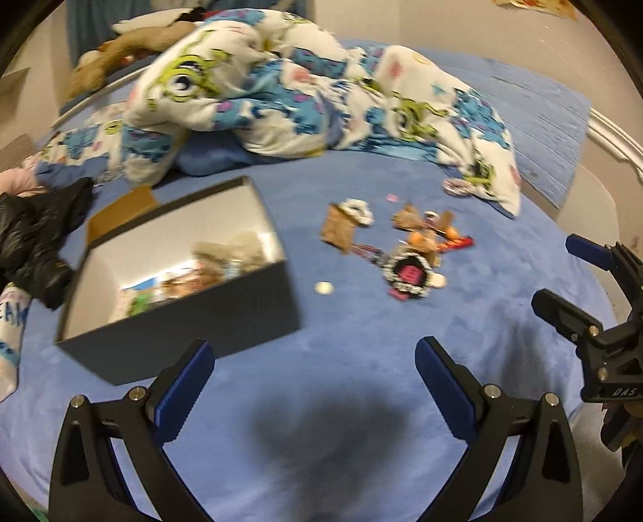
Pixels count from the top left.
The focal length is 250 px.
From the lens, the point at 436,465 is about 17.1 centimetres away.
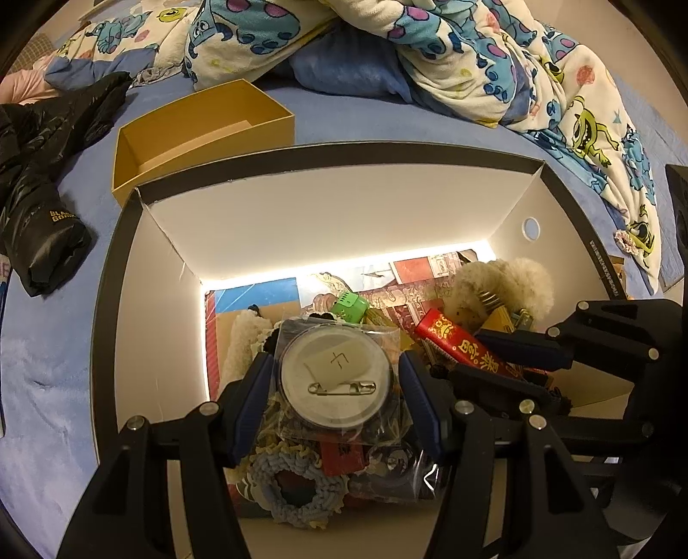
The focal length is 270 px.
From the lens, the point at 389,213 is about 18.5 centimetres away.
